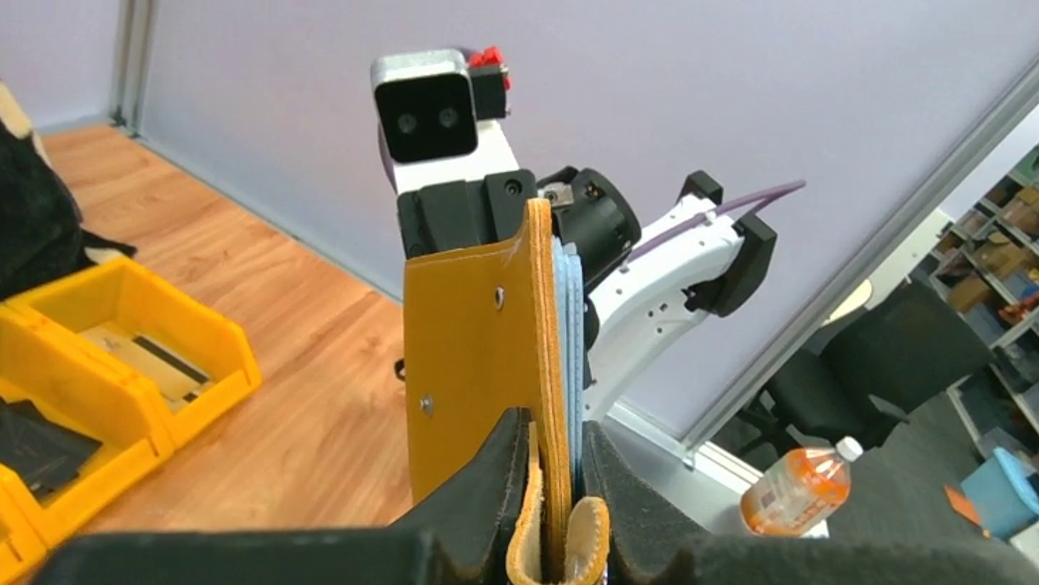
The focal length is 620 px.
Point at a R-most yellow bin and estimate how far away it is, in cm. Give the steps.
Pixel: (115, 298)
Endpoints: (75, 274), (230, 406)
Size in pixels = √((230 - 75)² + (406 - 274)²) = 204 px
Physical size ≈ 18.5 cm
Depth = focal length × physical size / size in pixels = 620 × 18.5 / 204 = 56.2 cm
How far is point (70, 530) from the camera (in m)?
0.464
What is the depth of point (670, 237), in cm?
48.7
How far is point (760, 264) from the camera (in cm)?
53.5
